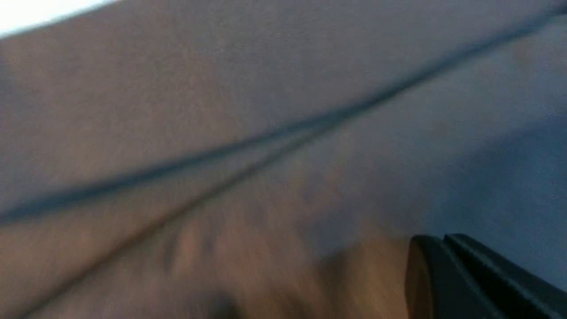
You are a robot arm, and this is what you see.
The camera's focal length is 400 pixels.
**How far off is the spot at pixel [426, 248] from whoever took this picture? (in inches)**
It's about 4.2 inches away.

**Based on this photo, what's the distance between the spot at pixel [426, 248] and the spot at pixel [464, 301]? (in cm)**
Around 2.1 centimetres.

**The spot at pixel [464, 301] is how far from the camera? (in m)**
That's 0.086 metres.

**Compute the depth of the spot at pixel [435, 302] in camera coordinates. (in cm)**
Close to 9.0 centimetres.

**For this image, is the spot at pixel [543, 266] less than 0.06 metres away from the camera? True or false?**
false

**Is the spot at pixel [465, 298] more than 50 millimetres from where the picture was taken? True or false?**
true

